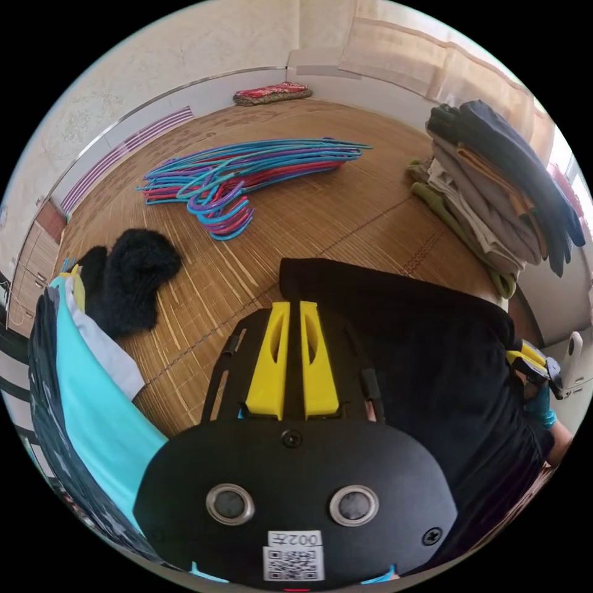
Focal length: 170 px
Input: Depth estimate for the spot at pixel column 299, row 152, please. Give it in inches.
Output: 9.5 inches
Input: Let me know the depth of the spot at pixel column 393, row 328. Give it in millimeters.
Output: 191 millimeters
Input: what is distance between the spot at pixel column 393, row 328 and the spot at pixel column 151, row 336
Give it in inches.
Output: 12.8 inches
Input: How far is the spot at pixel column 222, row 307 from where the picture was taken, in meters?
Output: 0.210 meters
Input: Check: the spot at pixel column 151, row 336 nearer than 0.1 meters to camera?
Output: No
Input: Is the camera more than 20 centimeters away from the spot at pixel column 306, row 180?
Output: Yes
